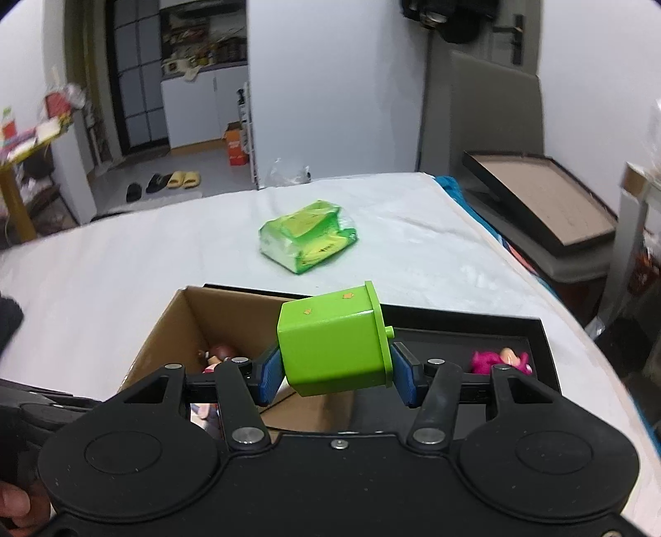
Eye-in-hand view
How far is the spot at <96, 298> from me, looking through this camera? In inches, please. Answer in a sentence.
Its depth is about 14.4 inches.
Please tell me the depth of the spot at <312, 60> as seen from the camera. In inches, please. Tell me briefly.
Close to 46.2 inches.
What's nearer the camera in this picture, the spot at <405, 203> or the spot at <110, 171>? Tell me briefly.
The spot at <405, 203>, it seems.
